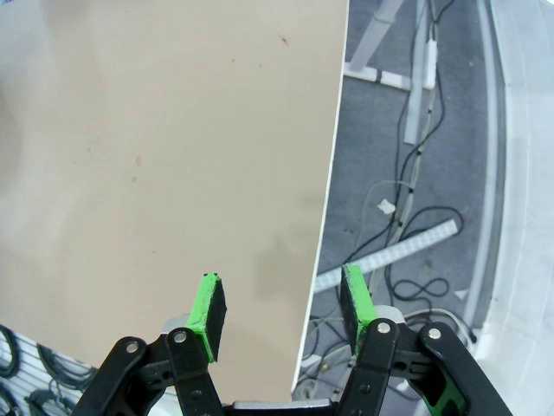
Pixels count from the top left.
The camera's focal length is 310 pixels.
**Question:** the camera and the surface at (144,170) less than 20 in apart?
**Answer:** yes

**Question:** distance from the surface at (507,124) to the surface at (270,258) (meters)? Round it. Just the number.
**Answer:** 1.45

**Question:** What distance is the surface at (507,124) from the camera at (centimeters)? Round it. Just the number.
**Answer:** 116

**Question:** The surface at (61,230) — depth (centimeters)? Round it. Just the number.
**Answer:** 35

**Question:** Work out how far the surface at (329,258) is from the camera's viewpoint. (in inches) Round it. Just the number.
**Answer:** 48

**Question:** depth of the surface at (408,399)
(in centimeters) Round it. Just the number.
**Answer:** 119

